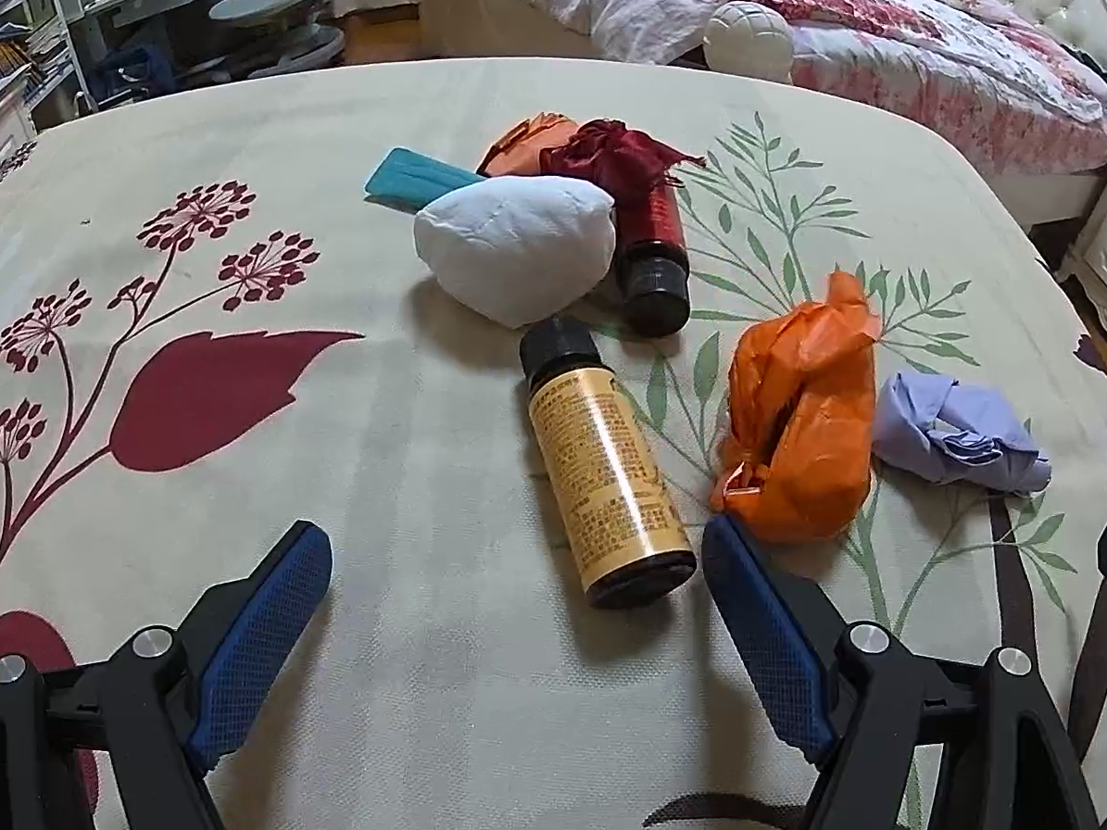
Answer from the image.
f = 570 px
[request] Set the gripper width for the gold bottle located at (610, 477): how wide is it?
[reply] 2.3cm.
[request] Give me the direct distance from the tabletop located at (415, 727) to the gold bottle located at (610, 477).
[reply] 6.7cm.
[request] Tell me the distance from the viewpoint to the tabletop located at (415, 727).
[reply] 10.1cm.
